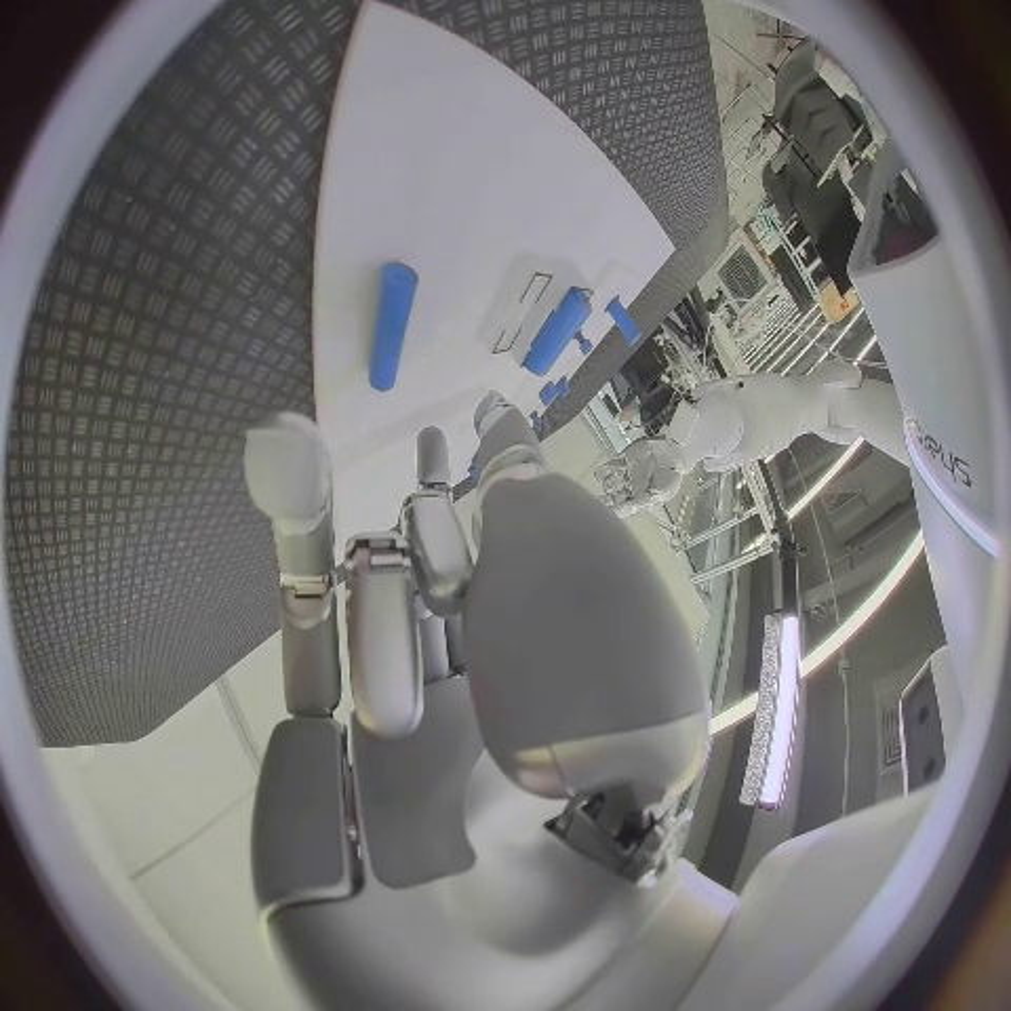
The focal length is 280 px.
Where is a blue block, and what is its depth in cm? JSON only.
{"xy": [399, 285], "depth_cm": 8.8}
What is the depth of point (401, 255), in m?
0.09
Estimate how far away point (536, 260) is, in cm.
14.5
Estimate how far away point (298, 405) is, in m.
0.12
